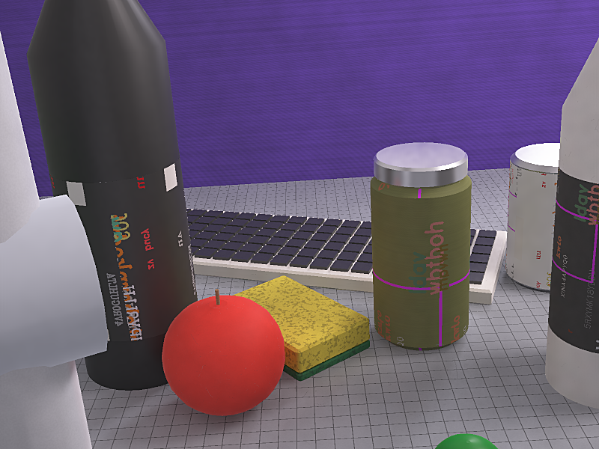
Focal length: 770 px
the point at (242, 369) compared to the sponge at pixel (311, 325), nearer:
the point at (242, 369)
the point at (568, 42) compared to the jar at pixel (421, 244), nearer:
the jar at pixel (421, 244)
the point at (454, 230) compared to the point at (25, 373), nearer:
the point at (25, 373)
the point at (67, 405) compared to the point at (462, 405), nearer:
the point at (67, 405)
camera range to the point at (168, 310):
53.2 cm
